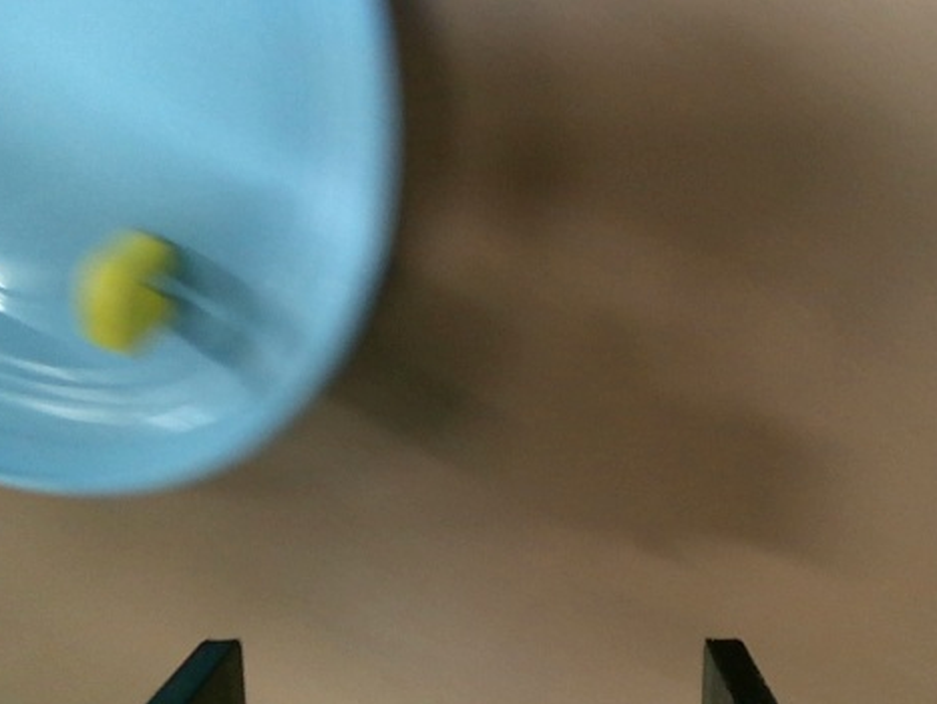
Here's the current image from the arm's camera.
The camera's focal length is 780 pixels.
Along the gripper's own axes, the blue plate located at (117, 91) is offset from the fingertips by 0.08 metres left, 0.12 metres up and 0.01 metres forward.
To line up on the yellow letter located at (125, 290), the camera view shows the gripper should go up.
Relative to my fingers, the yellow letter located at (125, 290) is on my left.
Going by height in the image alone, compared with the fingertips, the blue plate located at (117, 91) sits higher.
